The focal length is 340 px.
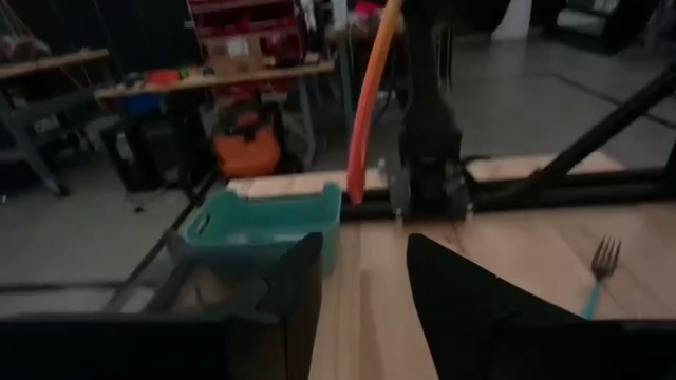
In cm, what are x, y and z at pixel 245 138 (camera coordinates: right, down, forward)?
(-65.2, -37.4, 235.3)

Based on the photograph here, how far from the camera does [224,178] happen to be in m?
2.71

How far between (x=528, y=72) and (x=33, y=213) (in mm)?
5358

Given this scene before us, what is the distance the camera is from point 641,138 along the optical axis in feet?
8.29

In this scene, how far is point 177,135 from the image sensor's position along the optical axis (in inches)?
97.44

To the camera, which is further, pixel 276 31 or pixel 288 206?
pixel 276 31

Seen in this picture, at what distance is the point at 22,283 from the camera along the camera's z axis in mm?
1856

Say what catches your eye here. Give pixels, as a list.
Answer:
- handle (369, 100)

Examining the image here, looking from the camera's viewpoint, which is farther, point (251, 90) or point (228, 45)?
point (251, 90)

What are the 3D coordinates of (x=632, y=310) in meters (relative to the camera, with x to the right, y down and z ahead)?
(0.306, 0.124, 0.354)

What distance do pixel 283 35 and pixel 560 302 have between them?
10.257 feet

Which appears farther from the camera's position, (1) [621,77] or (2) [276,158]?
(1) [621,77]

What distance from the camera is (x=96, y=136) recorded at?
141.58 inches

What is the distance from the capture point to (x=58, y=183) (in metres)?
2.85

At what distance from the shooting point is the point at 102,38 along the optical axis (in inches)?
142.37

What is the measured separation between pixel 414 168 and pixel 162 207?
2.37 metres

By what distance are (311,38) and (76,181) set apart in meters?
2.46

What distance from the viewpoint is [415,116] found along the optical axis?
0.48 meters
